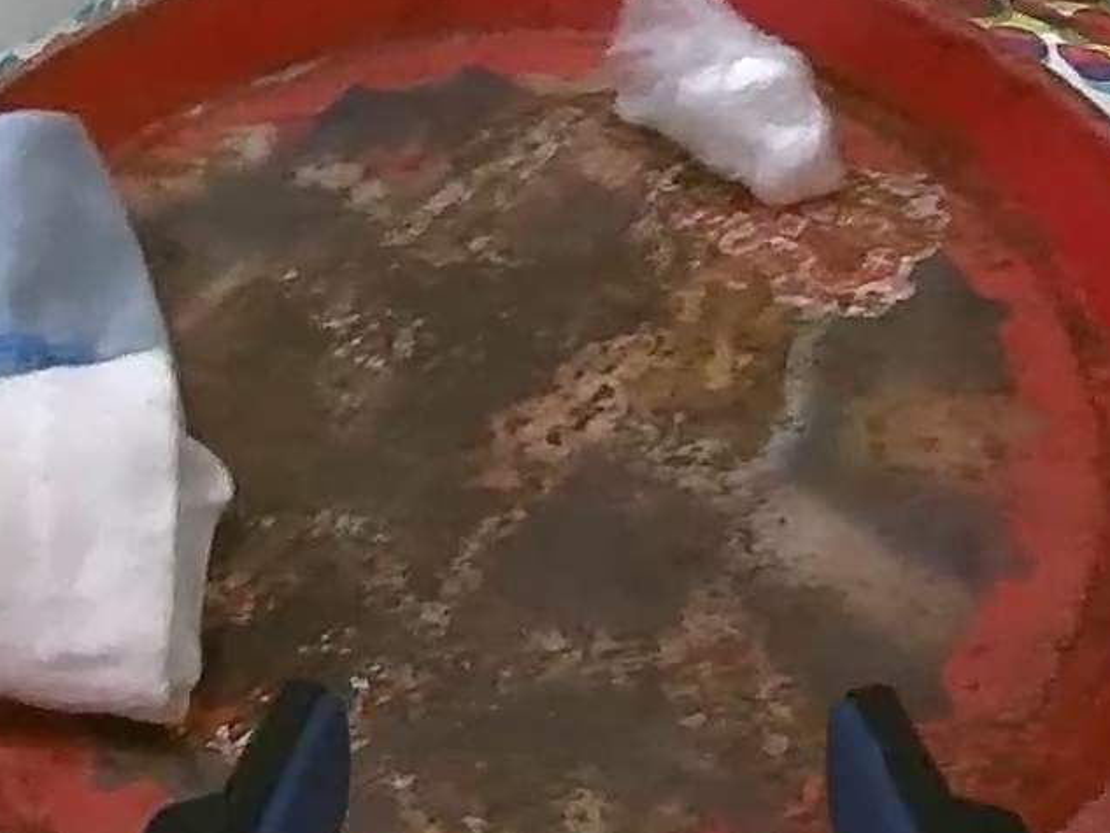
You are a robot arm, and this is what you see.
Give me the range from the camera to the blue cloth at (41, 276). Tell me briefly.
The depth of the blue cloth at (41, 276) is 0.209 meters.
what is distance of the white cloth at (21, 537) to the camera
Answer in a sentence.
The camera sees the white cloth at (21, 537) at a depth of 0.151 meters.
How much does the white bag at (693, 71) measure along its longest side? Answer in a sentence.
Taking its longest dimension, the white bag at (693, 71) measures about 0.072 meters.
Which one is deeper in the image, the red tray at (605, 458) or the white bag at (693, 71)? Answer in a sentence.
In terms of distance to the camera, between the white bag at (693, 71) and the red tray at (605, 458) the larger belongs to the white bag.
